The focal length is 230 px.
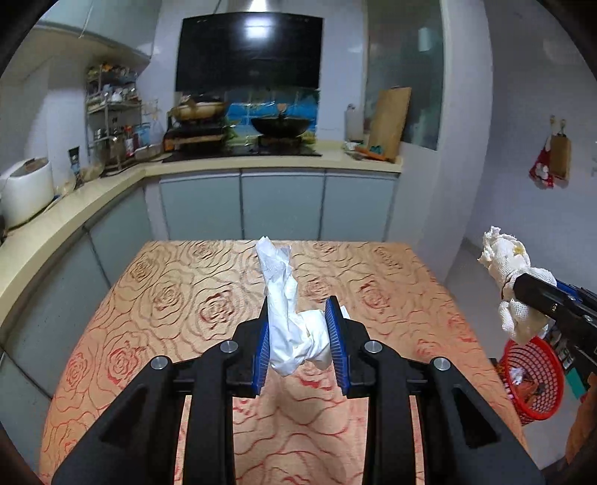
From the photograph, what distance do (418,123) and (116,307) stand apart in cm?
120.9

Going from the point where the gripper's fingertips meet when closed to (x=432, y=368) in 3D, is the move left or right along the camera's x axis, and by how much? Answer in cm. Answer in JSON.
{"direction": "right", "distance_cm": 4.6}

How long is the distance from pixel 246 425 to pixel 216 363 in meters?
0.193

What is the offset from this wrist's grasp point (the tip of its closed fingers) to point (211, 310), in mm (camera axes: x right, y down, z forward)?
(-133, 61, 198)

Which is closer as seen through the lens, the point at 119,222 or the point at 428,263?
the point at 119,222

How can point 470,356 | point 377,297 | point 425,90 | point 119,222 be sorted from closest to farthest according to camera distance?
point 470,356
point 377,297
point 119,222
point 425,90

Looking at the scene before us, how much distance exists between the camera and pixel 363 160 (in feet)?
3.301

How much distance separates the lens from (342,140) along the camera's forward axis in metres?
1.417

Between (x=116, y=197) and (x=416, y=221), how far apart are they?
3.948 feet

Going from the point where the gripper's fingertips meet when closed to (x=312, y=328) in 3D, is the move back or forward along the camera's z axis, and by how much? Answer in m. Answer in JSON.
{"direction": "back", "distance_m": 0.022}

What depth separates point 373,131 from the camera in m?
1.123

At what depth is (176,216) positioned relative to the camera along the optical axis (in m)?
0.920

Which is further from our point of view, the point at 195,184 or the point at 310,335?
the point at 195,184

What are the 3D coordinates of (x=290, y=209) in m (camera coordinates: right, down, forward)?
(-0.036, -0.173, 1.012)

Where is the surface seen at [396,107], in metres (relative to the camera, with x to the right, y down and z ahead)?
(0.484, -0.694, 0.909)

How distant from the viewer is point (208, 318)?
12.35 inches

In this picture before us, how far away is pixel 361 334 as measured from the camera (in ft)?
0.284

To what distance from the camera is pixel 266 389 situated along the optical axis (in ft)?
0.750

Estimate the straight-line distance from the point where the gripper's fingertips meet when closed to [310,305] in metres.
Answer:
0.228

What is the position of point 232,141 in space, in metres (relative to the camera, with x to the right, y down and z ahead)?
(-0.407, -0.661, 1.275)

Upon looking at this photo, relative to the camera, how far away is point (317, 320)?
0.365ft

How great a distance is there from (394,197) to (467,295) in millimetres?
1000

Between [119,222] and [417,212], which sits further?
[417,212]

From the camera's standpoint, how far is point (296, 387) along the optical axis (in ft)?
0.765

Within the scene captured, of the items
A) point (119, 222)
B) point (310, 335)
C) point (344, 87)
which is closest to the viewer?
point (310, 335)

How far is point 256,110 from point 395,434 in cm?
150.9

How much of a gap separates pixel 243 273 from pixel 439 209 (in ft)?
2.796
